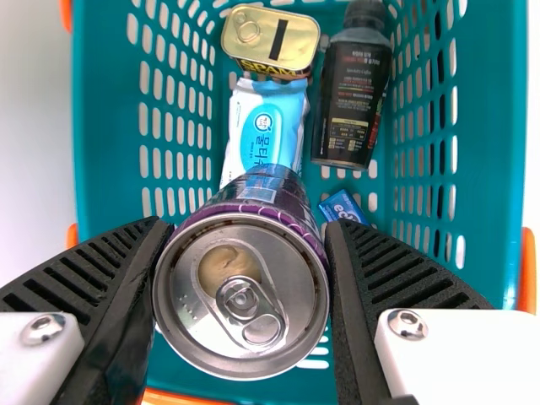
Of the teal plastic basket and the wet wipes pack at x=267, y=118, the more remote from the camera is the wet wipes pack.
